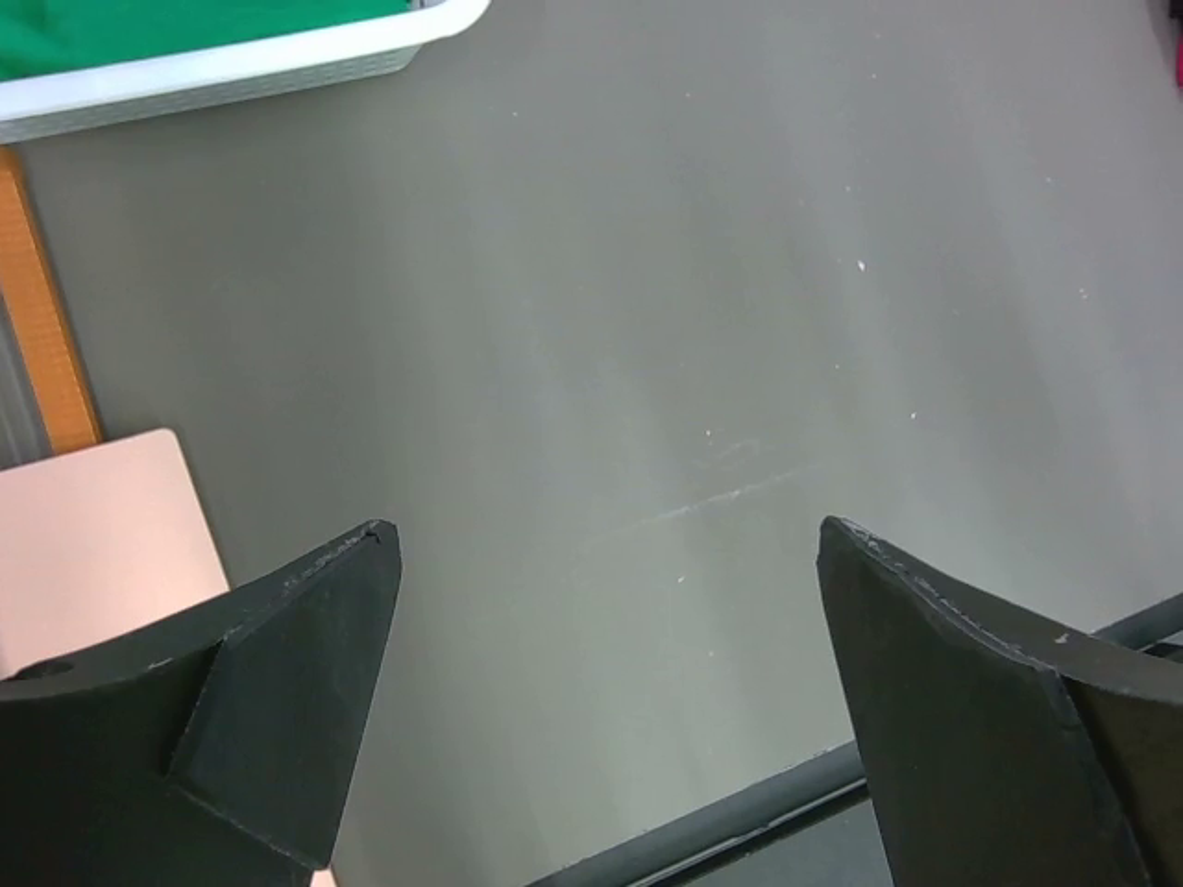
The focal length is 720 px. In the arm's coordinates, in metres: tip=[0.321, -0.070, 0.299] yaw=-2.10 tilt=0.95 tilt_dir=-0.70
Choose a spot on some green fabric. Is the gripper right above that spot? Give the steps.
Green fabric: at (47, 36)
Going straight down, the gripper lands at: (501, 506)
Error right in the picture ≈ -0.199 m
Error up in the picture ≈ 0.200 m
Picture right, in the arm's axes = (cos(yaw), sin(yaw)) = (cos(-2.10), sin(-2.10)) = (-0.505, -0.863)
Picture up, in the arm's axes = (-sin(yaw), cos(yaw)) = (0.863, -0.505)
Move = error right × picture right + error up × picture up = -0.199 × (-0.505, -0.863) + 0.200 × (0.863, -0.505) = (0.273, 0.071) m
New position = tip + move = (0.321, -0.070) + (0.273, 0.071) = (0.594, 0.001) m
Distance to move = √(0.273² + 0.071²) = 0.282 m
Lined up (within 0.02 m)? 0.282 ≥ 0.02, so no
